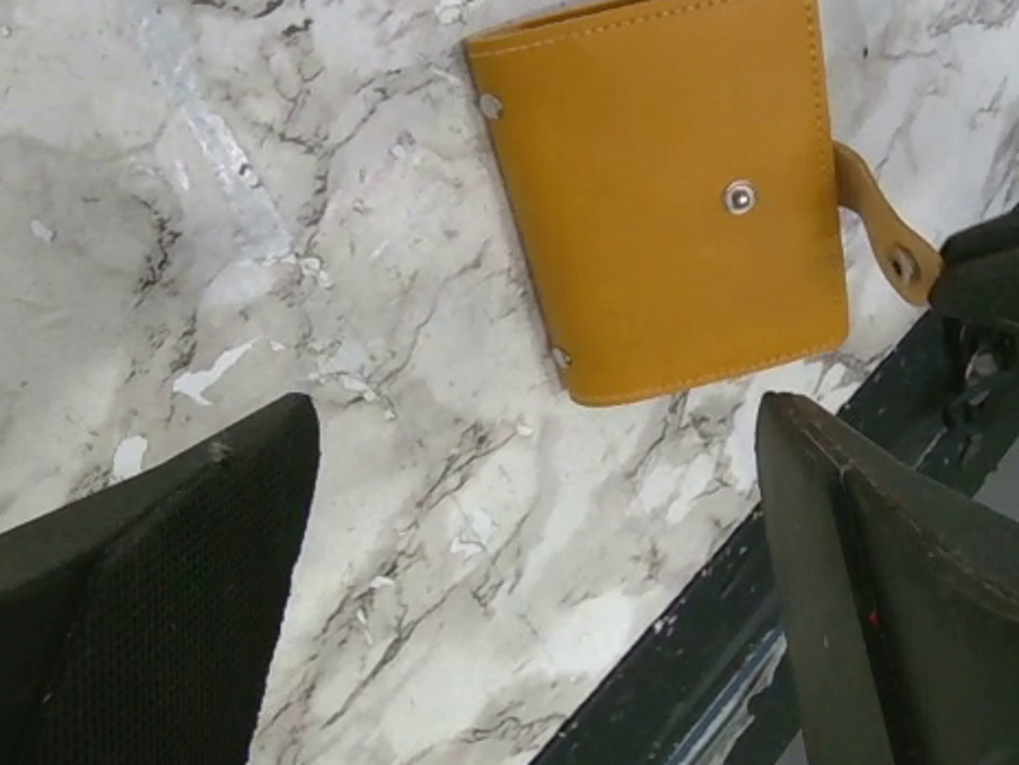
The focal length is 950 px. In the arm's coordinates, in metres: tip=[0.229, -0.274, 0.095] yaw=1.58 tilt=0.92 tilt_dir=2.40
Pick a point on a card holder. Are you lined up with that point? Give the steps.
Card holder: pixel (680, 178)
Where the gripper would land if it went straight down: (292, 306)
Error right in the image: about 0.086 m
Error up in the image: about 0.023 m
Image right, in the arm's axes = (cos(yaw), sin(yaw)) = (cos(1.58), sin(1.58)) = (-0.009, 1.000)
Image up, in the arm's axes = (-sin(yaw), cos(yaw)) = (-1.000, -0.009)
Move = error right * image right + error up * image up = 0.086 * (-0.009, 1.000) + 0.023 * (-1.000, -0.009) = (-0.024, 0.086) m
Target = tip + move = (0.229, -0.274) + (-0.024, 0.086) = (0.205, -0.188) m
Length of the move = sqrt((-0.024)^2 + 0.086^2) = 0.089 m
Lined up (within 0.02 m)? 0.089 >= 0.02, so no
